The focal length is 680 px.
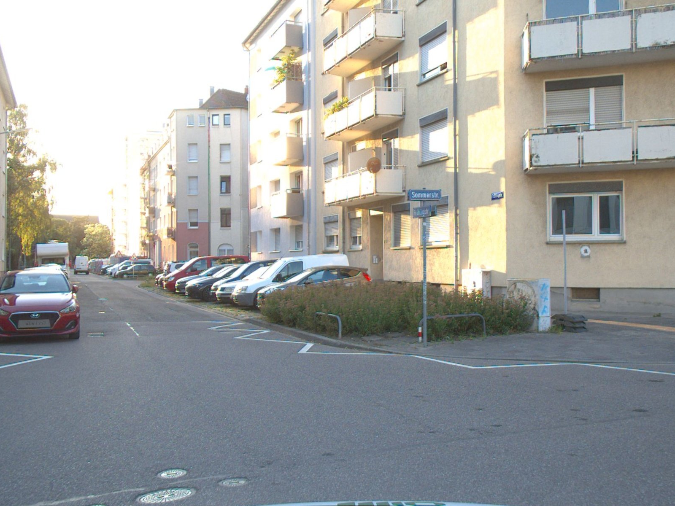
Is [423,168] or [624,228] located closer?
[624,228]

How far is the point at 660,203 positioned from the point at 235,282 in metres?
14.9

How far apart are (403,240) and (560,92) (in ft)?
28.4

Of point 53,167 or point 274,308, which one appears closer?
point 274,308

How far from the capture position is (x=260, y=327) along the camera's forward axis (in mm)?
17594

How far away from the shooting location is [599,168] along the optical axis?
61.5 ft

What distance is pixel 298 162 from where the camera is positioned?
36785 mm

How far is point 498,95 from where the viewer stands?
65.9 feet

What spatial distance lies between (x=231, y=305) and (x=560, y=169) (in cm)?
1288

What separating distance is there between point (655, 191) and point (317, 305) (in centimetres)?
984

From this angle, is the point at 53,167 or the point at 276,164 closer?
the point at 276,164

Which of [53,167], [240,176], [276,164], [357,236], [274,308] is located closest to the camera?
[274,308]

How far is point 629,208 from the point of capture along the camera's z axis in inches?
731

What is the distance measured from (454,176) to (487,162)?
187cm

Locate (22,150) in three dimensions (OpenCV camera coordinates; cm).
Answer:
(-2942, -910, 6432)

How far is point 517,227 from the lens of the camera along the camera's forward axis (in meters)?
19.6

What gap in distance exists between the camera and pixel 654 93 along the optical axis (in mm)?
18362

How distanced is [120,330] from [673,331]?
12496 millimetres

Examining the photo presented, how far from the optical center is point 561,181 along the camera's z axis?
1920 centimetres

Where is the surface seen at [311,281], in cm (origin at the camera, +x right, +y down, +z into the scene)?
(-79, 83, 2078)

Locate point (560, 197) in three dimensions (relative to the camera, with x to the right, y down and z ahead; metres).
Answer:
(7.44, -1.77, 22.55)

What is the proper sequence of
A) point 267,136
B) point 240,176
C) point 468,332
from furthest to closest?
point 240,176
point 267,136
point 468,332

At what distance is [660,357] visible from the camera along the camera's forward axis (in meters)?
11.2
